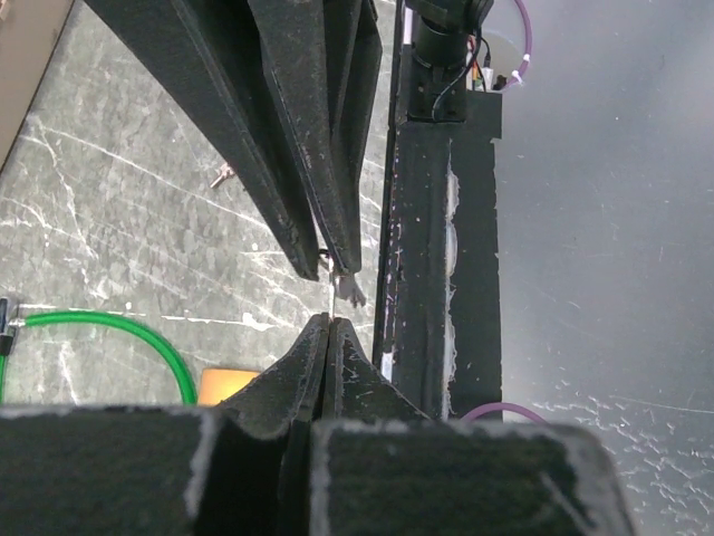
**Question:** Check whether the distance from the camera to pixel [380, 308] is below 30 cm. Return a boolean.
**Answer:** false

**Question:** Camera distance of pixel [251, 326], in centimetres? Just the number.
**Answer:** 48.9

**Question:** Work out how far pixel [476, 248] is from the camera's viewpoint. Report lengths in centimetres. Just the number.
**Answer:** 51.7

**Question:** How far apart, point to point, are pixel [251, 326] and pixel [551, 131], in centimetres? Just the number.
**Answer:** 41.3

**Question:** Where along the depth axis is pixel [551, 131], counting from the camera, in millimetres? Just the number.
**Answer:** 572

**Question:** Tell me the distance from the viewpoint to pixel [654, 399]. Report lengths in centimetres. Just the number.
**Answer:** 46.6

